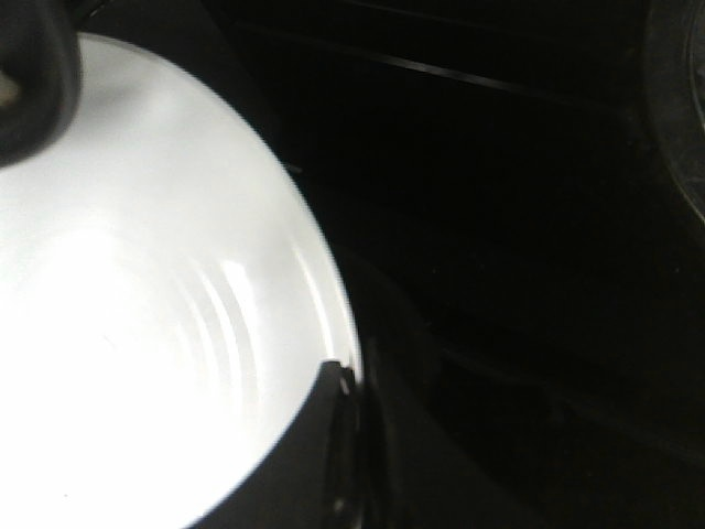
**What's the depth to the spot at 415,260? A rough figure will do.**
It's roughly 19 centimetres from the lens.

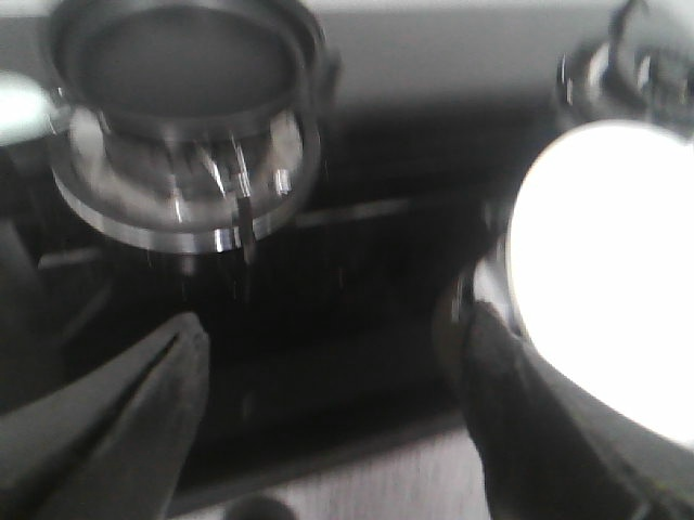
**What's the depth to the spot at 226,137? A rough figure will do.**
It's roughly 29 centimetres from the lens.

